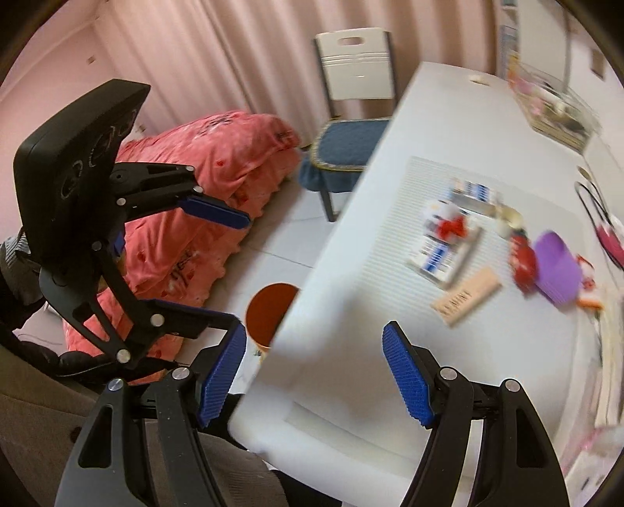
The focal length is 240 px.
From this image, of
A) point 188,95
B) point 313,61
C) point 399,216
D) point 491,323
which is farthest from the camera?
point 188,95

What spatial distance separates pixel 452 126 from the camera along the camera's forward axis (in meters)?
0.400

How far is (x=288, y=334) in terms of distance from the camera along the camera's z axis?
27.1cm

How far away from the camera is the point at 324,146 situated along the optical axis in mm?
951

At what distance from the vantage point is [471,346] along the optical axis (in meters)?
0.204

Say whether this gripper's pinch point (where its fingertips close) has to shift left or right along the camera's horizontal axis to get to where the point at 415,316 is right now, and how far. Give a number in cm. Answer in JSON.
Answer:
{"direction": "right", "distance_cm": 11.2}

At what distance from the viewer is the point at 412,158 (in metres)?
0.367

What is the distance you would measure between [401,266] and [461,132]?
36.9 cm

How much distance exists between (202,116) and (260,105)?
28.44 inches

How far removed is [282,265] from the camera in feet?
3.944

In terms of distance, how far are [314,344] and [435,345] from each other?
0.131 metres

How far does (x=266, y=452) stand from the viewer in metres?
0.203

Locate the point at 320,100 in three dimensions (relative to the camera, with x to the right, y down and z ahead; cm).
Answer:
(6.2, -104.0, 127.4)

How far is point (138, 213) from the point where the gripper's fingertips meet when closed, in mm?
141

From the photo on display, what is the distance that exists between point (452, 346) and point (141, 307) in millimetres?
269

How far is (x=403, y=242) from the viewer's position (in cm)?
29.1

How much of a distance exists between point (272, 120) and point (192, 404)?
4.579 feet

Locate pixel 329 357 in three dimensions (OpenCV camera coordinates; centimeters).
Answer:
(2.0, 9.8, 24.5)

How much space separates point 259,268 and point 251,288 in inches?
4.54

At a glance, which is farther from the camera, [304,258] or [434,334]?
[304,258]

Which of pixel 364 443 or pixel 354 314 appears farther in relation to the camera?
pixel 354 314

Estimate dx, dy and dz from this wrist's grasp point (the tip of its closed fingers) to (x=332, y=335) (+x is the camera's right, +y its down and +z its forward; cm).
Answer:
(2.3, 4.0, 12.7)

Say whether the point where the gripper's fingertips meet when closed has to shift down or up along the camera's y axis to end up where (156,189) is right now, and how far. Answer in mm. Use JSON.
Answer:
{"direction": "up", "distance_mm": 92}

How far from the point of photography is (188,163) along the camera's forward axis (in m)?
0.962

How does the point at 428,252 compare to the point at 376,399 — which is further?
the point at 428,252

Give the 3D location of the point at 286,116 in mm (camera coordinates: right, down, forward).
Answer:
(-174, -1038, 1458)

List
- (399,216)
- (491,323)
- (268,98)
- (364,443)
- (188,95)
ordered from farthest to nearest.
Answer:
(188,95) > (268,98) > (399,216) > (491,323) > (364,443)
